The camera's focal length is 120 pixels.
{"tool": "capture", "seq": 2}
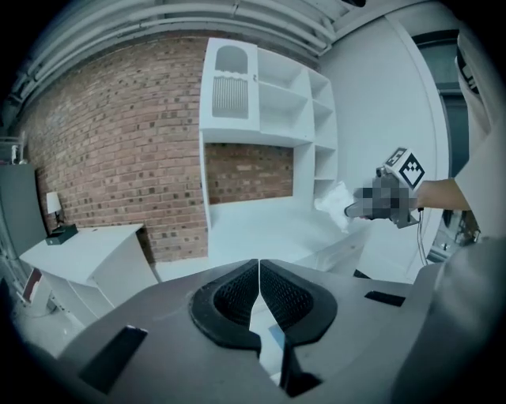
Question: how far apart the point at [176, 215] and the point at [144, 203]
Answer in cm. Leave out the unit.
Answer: 25.1

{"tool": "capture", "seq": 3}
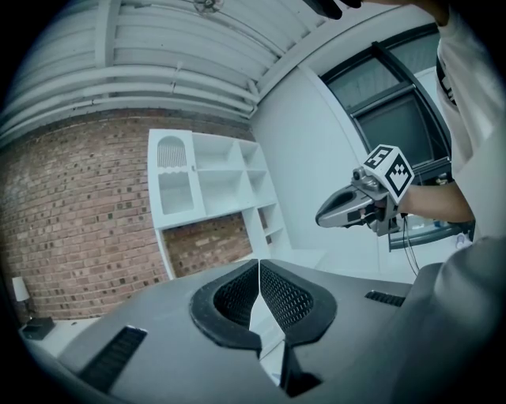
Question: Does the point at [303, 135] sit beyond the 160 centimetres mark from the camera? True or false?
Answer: False

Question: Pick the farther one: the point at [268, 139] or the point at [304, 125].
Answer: point at [268, 139]

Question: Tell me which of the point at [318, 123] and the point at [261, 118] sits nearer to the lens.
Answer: point at [318, 123]

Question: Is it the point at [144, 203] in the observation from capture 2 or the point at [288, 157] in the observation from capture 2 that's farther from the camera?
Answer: point at [288, 157] in the observation from capture 2

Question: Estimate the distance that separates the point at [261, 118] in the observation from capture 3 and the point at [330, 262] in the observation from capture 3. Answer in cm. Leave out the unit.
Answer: 202.5

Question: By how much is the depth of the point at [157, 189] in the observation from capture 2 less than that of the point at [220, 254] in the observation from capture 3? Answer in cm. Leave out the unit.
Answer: 29.2

